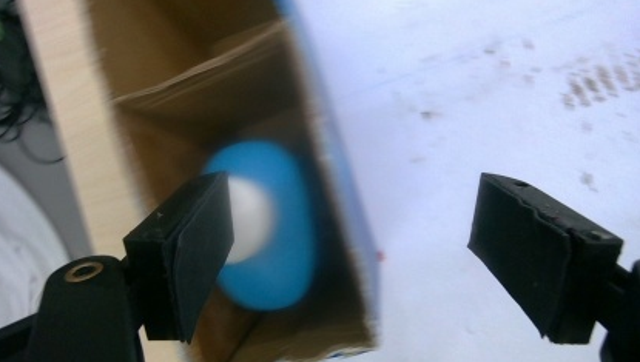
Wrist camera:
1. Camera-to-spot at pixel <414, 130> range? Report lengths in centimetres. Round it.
30cm.
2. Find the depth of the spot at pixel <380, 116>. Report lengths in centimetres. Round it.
31cm.
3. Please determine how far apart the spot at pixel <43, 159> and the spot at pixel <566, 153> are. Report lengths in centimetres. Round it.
143cm.
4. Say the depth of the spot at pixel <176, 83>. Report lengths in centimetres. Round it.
16cm.
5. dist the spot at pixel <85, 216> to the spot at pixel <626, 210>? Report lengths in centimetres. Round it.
54cm.
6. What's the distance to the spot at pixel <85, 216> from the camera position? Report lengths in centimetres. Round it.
38cm.
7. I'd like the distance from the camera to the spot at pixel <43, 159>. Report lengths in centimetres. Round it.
113cm.
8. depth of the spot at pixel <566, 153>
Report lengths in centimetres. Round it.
28cm.
